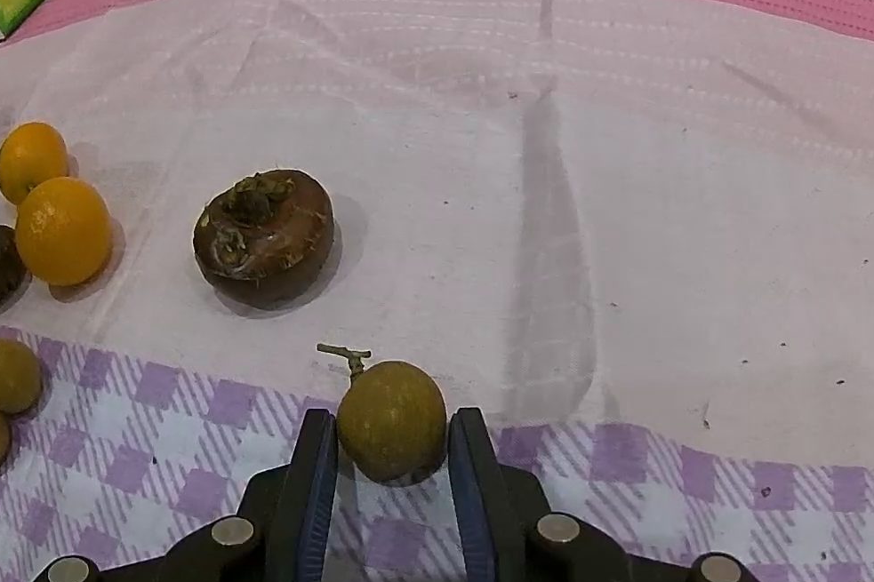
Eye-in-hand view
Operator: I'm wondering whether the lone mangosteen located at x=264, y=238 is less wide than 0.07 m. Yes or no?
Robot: Yes
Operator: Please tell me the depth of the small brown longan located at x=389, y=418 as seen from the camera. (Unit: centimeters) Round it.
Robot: That's 11 cm.
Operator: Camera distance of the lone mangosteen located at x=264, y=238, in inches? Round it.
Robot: Depth: 6 in.
